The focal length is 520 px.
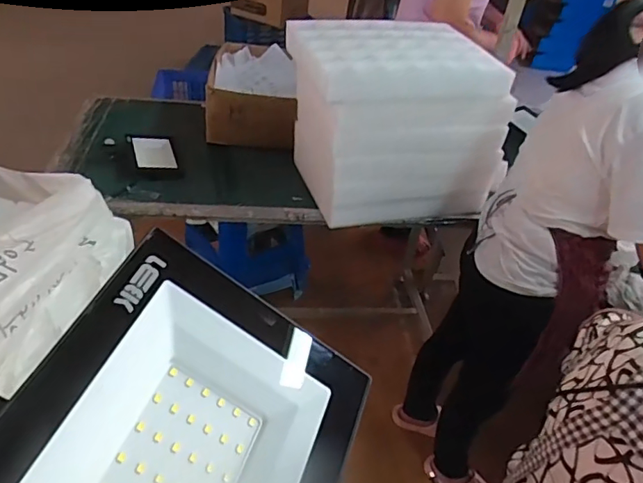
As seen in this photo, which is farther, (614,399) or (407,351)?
(407,351)

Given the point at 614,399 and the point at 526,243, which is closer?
the point at 614,399

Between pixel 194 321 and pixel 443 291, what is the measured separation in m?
2.156

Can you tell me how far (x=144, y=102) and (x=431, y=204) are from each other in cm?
100.1

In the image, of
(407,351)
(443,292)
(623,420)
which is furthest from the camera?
(443,292)

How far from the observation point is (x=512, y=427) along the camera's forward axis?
1307 mm

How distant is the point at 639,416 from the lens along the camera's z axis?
0.547m

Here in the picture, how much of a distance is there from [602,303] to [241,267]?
3.976ft

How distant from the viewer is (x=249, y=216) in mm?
1274

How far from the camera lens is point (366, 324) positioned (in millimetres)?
2038

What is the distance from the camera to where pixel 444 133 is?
1.243m

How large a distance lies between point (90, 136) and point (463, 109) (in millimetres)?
1016

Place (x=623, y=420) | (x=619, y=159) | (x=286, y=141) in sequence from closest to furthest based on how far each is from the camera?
(x=623, y=420) → (x=619, y=159) → (x=286, y=141)

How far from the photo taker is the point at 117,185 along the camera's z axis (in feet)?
4.257

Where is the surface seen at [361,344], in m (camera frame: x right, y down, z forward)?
(0.153, 0.390, 1.977)

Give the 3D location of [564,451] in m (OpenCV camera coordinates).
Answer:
(0.283, 0.245, 0.604)

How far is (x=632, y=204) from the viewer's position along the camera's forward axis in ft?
2.942

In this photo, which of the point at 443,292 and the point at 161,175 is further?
the point at 443,292

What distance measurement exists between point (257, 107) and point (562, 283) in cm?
89.7

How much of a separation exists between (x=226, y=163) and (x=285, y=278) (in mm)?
707

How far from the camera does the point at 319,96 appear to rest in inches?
43.98

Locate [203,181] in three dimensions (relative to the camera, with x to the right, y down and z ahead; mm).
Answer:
(-311, -158, 1372)

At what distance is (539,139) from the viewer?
106.2 centimetres
